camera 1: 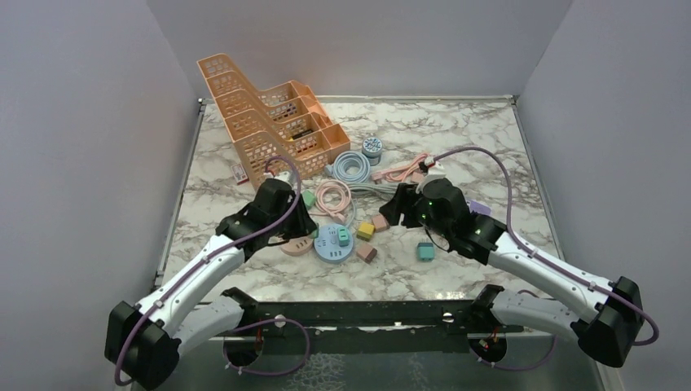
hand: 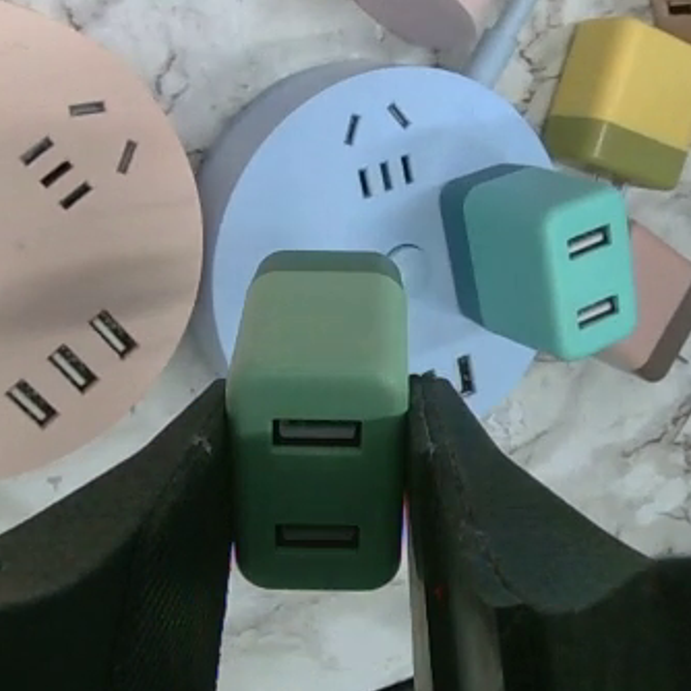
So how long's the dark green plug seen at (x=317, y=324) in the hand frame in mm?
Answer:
55 mm
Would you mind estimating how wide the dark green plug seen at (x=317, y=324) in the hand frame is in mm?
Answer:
24 mm
